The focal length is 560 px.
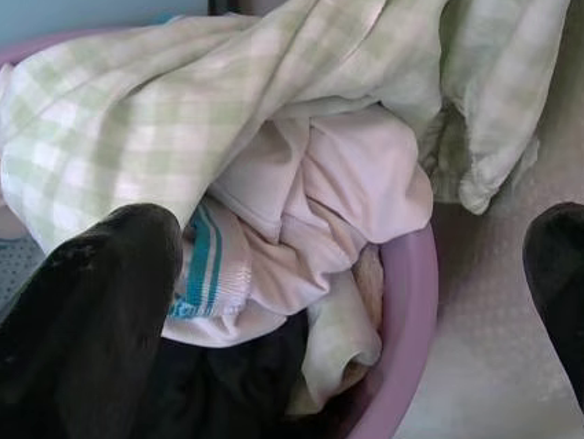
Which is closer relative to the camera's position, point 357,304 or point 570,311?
point 570,311

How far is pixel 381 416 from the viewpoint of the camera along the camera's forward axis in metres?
0.24

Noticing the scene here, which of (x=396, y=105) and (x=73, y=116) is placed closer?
(x=73, y=116)

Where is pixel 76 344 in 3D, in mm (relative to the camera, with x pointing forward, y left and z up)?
(64, 24, -14)

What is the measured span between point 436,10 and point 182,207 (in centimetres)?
14.6

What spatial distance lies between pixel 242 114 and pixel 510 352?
0.23 m

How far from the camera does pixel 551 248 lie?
9.2cm

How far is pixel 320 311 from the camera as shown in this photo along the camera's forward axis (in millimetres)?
288

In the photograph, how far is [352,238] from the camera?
0.970ft

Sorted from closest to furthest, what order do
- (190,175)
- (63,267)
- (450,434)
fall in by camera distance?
(63,267), (190,175), (450,434)

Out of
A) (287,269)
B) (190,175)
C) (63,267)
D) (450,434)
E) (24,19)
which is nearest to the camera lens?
(63,267)

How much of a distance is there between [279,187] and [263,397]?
0.350 ft

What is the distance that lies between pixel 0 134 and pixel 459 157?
24.3 centimetres

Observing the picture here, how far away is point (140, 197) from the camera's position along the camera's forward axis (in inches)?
8.96

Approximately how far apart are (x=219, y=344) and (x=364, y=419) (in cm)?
7.5

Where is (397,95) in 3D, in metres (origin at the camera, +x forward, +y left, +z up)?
(0.288, -0.056, 0.065)

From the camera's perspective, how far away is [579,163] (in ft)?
0.84

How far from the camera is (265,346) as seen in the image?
0.942 feet

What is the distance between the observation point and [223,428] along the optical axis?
272 millimetres

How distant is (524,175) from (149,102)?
20.0 cm

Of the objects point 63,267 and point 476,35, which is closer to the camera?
point 63,267

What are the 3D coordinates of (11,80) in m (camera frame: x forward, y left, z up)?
(0.278, 0.138, 0.069)

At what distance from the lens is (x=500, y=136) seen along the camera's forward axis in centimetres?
26.8
